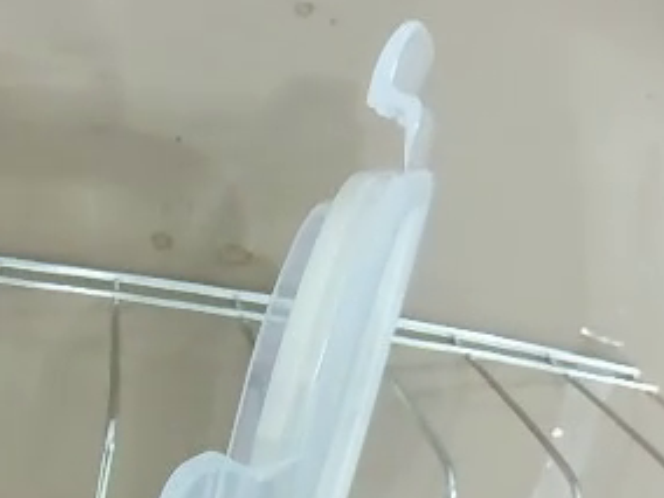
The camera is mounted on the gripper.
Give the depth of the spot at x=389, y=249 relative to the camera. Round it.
0.11 meters from the camera.
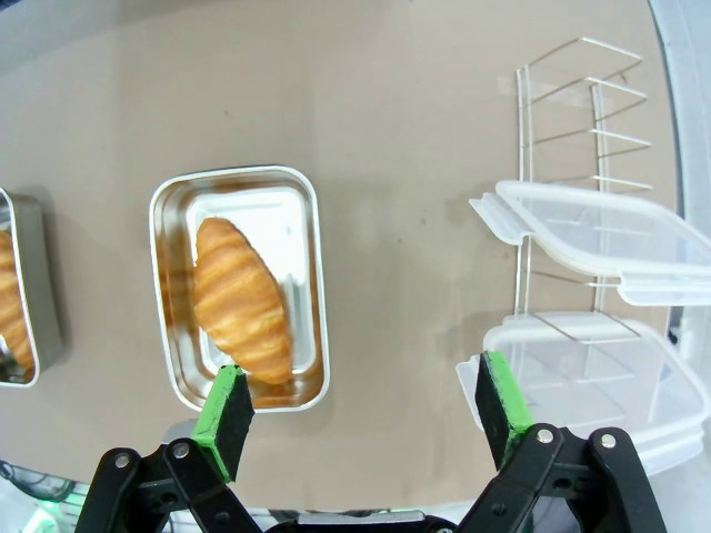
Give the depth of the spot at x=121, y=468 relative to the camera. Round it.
0.08 meters from the camera.
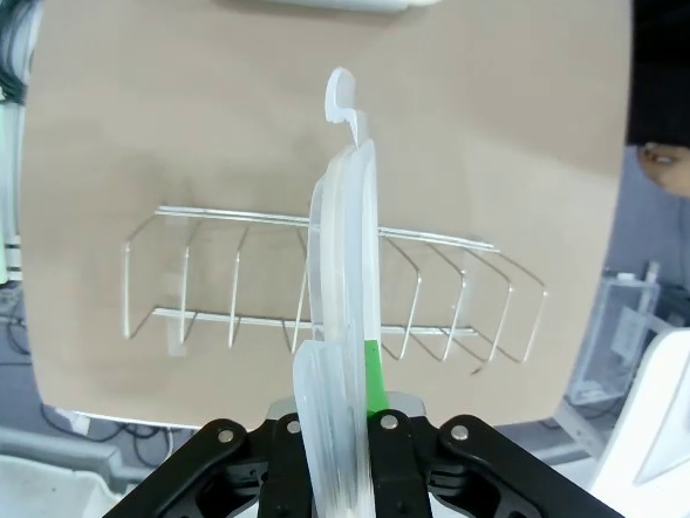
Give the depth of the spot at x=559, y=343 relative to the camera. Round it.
0.44 meters from the camera.
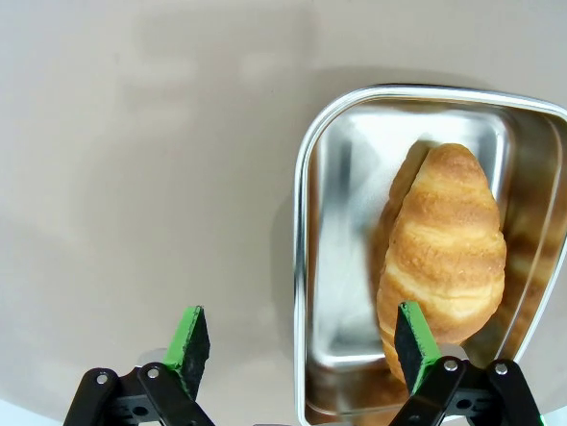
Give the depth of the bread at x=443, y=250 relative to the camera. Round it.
0.14 meters from the camera.
